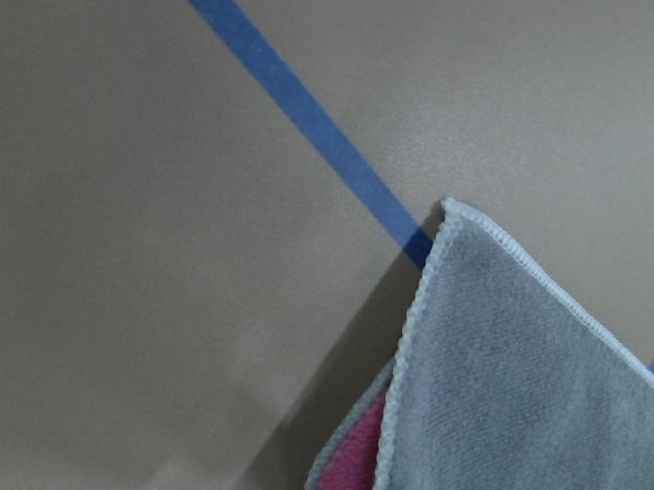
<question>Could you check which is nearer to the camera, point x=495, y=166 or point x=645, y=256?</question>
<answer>point x=495, y=166</answer>
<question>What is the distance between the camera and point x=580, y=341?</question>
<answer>209 mm</answer>
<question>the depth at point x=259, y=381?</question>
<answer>159 mm</answer>
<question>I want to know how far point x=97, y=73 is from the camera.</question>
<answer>134 mm</answer>
